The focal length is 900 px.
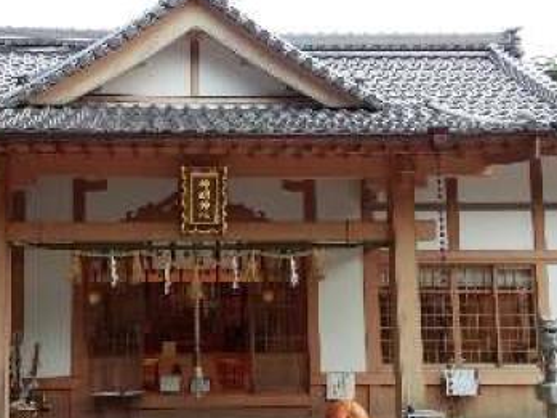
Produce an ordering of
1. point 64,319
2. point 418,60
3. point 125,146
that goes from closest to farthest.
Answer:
point 125,146, point 64,319, point 418,60

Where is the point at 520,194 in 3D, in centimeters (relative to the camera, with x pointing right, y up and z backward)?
(421, 25, -1613)

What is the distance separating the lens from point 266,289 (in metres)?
15.8

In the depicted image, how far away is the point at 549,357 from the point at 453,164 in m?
3.12

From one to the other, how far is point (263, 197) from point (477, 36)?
823 cm

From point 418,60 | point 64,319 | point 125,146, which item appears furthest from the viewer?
point 418,60

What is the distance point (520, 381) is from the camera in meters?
15.7

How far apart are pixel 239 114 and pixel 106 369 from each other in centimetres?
501

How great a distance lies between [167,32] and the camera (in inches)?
545

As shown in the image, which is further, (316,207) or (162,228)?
(316,207)

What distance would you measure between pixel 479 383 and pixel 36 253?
777 cm

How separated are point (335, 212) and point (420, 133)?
153 inches

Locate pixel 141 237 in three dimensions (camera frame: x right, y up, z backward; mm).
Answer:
(-1906, -401, -12500)

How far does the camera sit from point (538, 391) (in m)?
13.1

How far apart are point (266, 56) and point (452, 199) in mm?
4416

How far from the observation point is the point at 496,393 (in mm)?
15694

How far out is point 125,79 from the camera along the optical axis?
14121 mm

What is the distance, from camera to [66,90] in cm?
1343

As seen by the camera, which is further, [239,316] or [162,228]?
[239,316]

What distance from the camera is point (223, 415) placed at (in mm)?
15206

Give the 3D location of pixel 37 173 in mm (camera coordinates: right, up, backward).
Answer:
(-3491, 512, -12906)

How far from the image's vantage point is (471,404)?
15613 mm
